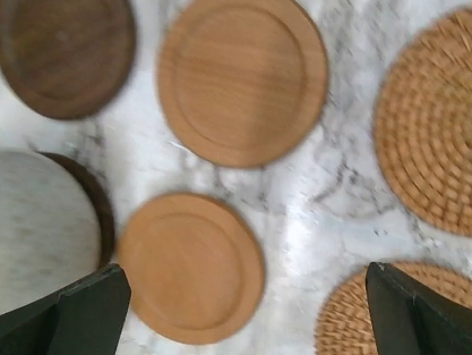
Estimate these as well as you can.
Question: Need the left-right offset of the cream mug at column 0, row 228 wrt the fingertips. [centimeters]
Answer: 10.4 centimeters to the left, roughly.

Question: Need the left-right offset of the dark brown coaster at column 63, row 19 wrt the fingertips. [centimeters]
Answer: 10.2 centimeters to the left, roughly.

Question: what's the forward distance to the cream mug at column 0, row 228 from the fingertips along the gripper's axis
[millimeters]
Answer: 33 millimeters more.

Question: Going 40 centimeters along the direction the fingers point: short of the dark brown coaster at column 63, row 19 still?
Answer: No

